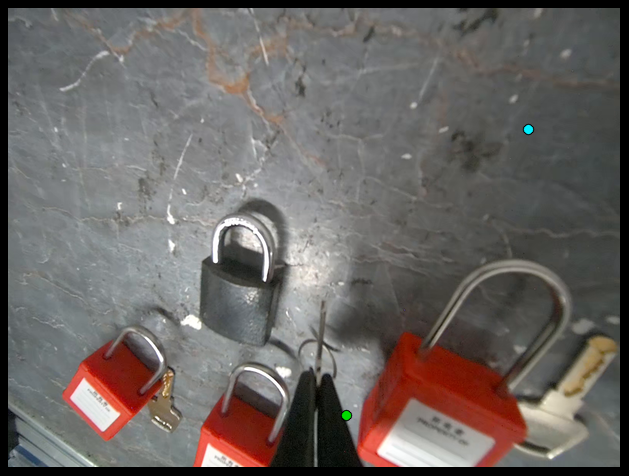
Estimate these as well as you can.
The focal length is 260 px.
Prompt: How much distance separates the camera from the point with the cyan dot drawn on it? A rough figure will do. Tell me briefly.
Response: About 68 millimetres from the camera.

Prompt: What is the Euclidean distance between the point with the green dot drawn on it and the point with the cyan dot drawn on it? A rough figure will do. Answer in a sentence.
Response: I'd say 87 millimetres.

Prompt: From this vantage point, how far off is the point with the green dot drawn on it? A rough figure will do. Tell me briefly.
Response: About 70 millimetres from the camera.

